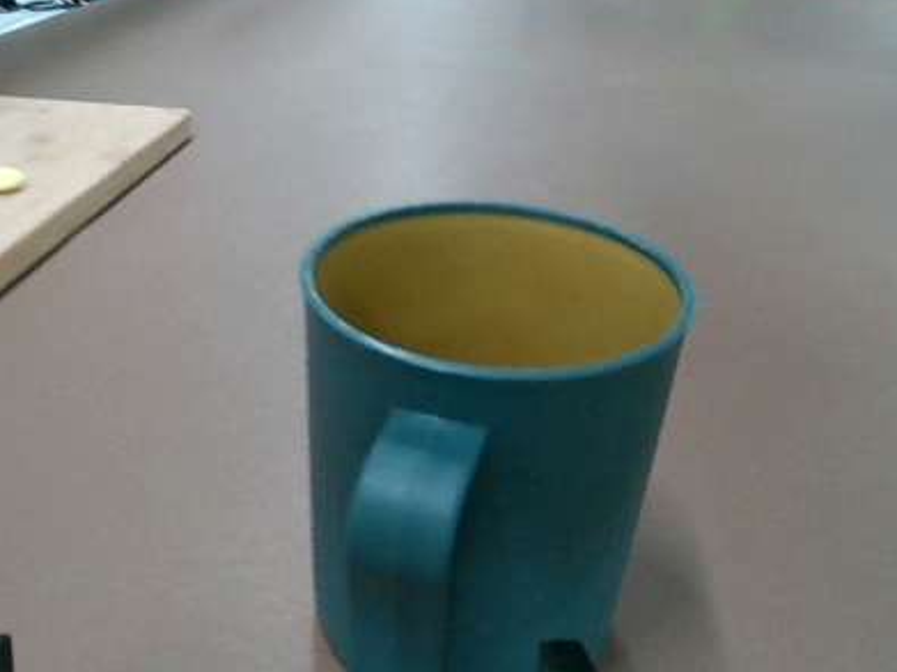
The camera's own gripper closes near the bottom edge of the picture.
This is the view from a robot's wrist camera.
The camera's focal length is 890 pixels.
### How much more forward travel do the fingers need to be level with the cup at (494, 342)? In cm, please. Leave out the unit.
6

### For the fingers to point straight at the cup at (494, 342), how much horizontal and vertical travel is needed? In cm, please.
5 to the right, 5 up

